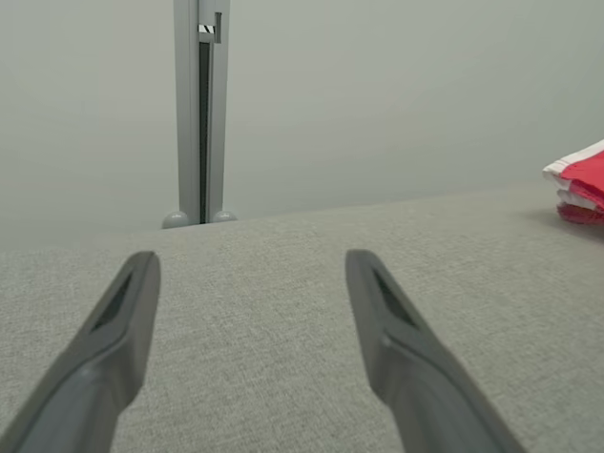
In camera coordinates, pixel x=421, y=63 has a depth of 69.7 cm.
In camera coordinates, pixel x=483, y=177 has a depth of 85.1 cm.
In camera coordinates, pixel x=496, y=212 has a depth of 40.8 cm.
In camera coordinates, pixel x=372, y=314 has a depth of 8.8 cm.
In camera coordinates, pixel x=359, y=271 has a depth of 10.0 cm.
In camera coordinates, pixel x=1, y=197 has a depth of 53.9 cm.
